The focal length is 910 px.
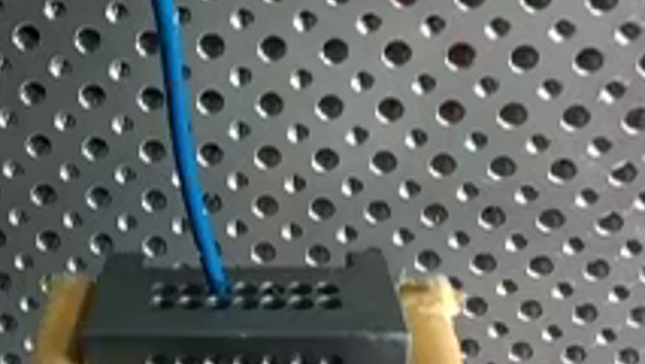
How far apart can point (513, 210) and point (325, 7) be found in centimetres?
10.4

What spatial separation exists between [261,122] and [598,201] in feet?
0.406

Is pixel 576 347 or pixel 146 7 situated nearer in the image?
pixel 146 7

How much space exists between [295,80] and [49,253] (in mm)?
117

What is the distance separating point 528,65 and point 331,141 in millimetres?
70

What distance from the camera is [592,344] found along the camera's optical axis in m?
0.371

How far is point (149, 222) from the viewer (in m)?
0.335

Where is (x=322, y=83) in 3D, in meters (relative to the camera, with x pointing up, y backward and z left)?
(0.034, -0.311, 0.000)

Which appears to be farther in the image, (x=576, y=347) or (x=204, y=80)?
(x=576, y=347)

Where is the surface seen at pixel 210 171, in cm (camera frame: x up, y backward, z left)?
(0.4, -32.5, 4.0)

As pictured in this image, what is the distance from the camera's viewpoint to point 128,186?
1.074 feet

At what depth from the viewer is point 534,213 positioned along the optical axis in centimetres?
33.9

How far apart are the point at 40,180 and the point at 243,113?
0.260 ft

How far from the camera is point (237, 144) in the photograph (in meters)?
0.321

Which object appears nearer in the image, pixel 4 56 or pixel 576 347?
pixel 4 56

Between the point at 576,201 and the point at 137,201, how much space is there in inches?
6.26

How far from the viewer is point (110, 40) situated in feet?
0.980

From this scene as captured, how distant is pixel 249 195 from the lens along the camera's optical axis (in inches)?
13.00

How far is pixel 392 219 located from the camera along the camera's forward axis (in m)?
0.339

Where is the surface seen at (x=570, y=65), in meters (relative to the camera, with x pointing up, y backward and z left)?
(0.038, -0.310, -0.081)

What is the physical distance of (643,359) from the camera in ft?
1.234
